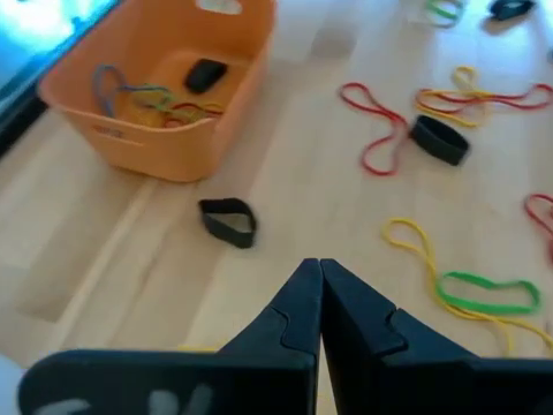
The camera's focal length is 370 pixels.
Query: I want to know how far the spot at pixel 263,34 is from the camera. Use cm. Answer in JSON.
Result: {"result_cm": 38.1}
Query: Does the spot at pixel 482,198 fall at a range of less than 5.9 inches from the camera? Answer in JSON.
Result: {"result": false}
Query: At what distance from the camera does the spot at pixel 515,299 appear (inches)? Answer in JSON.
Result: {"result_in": 10.6}
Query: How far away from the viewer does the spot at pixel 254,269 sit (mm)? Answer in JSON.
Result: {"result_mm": 283}
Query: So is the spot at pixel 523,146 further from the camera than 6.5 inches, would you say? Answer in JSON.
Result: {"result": true}
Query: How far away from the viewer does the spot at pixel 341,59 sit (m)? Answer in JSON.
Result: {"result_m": 0.432}
